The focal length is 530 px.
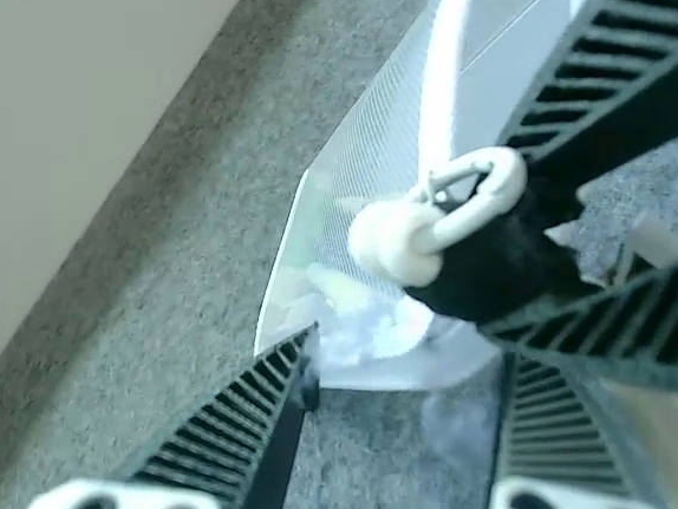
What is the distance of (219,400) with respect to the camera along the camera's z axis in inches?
3.94

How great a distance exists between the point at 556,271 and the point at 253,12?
505 mm

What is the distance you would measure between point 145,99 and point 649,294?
1.611 ft

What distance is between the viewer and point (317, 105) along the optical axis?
1.305ft

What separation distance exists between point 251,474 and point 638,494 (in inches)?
2.21

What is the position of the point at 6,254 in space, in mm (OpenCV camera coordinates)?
(-273, 0, 438)

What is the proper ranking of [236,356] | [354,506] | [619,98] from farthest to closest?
[236,356]
[354,506]
[619,98]

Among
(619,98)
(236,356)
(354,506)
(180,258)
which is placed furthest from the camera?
(180,258)

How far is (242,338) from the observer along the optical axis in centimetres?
32.7

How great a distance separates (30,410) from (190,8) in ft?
1.220

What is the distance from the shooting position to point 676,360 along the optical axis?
0.209ft

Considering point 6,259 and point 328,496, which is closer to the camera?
point 328,496

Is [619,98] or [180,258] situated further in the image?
[180,258]

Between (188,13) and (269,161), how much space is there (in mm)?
201

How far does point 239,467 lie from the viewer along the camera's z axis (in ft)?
0.282

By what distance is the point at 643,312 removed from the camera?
70mm

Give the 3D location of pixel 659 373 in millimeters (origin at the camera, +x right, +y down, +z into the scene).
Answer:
(39, 14, 64)

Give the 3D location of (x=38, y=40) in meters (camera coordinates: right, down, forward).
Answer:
(-0.232, -0.165, 0.412)

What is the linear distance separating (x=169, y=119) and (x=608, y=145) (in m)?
0.481

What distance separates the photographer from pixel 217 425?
0.094 metres

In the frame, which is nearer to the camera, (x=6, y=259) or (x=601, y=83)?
(x=601, y=83)

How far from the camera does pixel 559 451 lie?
82 mm

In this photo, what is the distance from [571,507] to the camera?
0.071m
